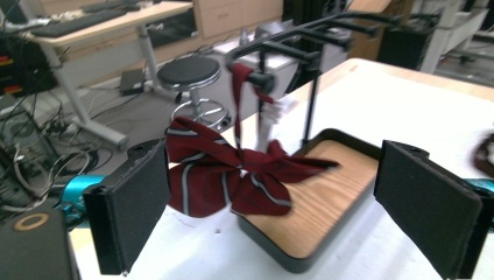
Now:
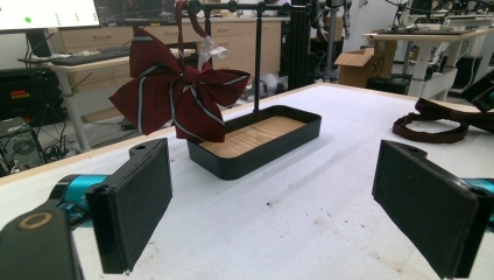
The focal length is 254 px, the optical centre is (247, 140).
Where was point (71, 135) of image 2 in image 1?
[67, 106]
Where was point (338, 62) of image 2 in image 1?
[353, 7]
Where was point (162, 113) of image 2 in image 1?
[213, 203]
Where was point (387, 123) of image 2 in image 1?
[460, 145]
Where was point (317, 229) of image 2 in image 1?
out of view
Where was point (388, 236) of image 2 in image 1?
out of view
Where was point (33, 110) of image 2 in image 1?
[20, 77]
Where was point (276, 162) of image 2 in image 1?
[347, 233]
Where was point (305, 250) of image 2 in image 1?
out of view
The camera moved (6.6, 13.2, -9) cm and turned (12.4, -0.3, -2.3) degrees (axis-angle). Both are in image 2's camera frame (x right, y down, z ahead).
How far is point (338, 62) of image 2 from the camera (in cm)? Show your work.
Match in image 1: (353, 7)
Lens distortion: small
With the camera's turn undone = (353, 7) rotated by (-12.4, 0.3, 2.3) degrees = (350, 74)
Shift in x = 350 - 338 = 12 px
Pixels from centre = 350 - 247 = 103 px
Depth = (focal length * move right - pixels from centre * move ahead) / shift = (254 * 6.6 - 103 * (-9)) / 12 = (1676.4 - (-927)) / 12 = 2603.4 / 12 = 217.0 cm
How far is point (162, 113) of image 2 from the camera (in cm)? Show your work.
Match in image 1: (213, 203)
Lens distortion: small
With the camera's turn undone = (213, 203) rotated by (-12.4, 0.3, 2.3) degrees = (208, 264)
Shift in y = 264 - 113 = 151 px
Pixels from centre = 264 - 140 = 124 px
Depth = (focal length * move down - pixels from centre * move ahead) / shift = (254 * 13.2 - 124 * (-9)) / 151 = (3352.8 - (-1116)) / 151 = 4468.8 / 151 = 29.6 cm
